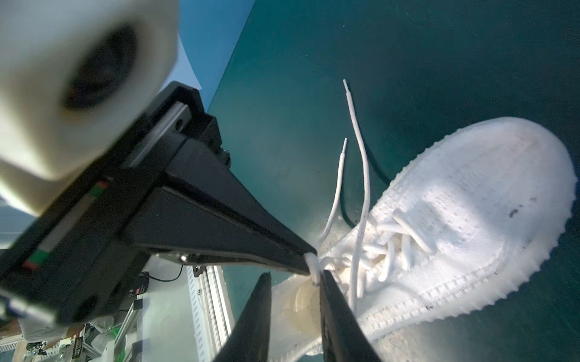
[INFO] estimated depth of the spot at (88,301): 0.066 m.
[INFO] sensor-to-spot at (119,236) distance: 0.070 m.
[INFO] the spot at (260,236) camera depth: 0.086 m.
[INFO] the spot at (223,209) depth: 0.084 m.
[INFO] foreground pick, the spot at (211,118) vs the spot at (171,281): The spot at (211,118).
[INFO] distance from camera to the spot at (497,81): 0.155 m.
